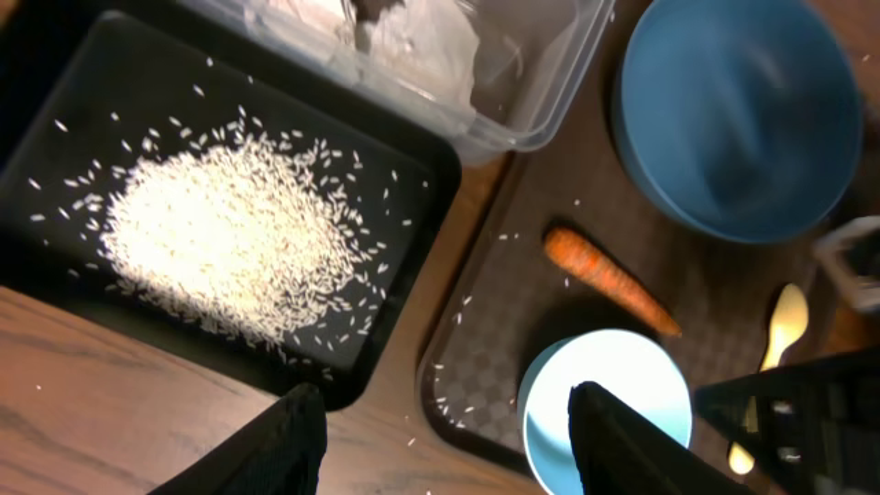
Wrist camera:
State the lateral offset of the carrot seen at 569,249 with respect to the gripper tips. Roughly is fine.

Right 9 cm

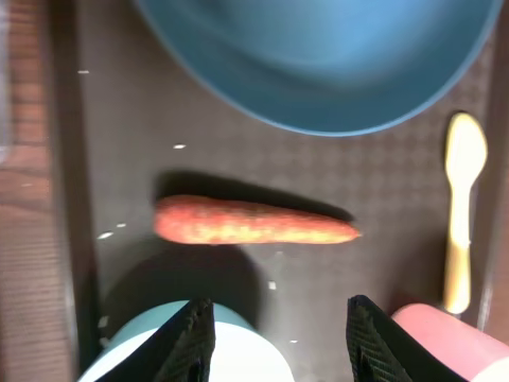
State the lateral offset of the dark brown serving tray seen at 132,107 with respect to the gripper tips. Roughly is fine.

Left 8 cm

